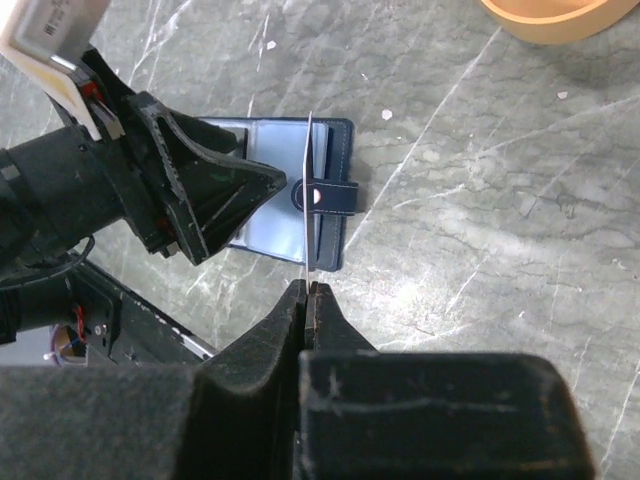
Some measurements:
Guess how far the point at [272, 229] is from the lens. From the viewpoint of this photo, the point at [272, 229] is 32 cm away.
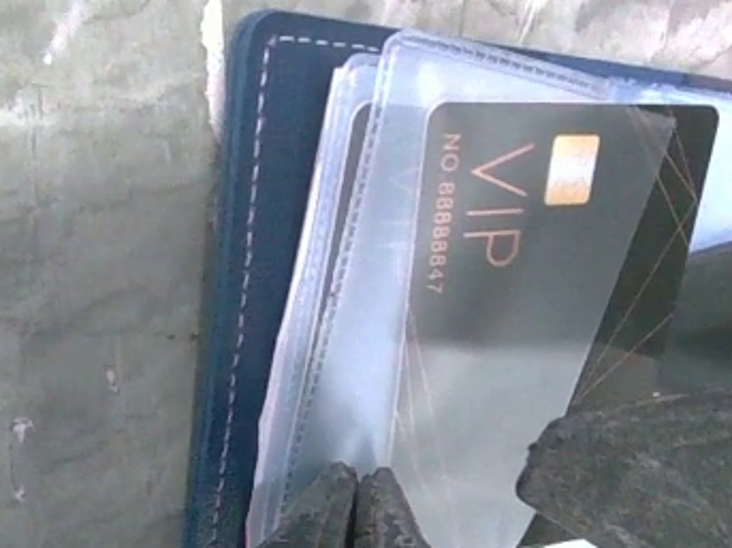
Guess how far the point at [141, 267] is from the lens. From the viewpoint of this photo, the point at [141, 267] is 13 cm away.
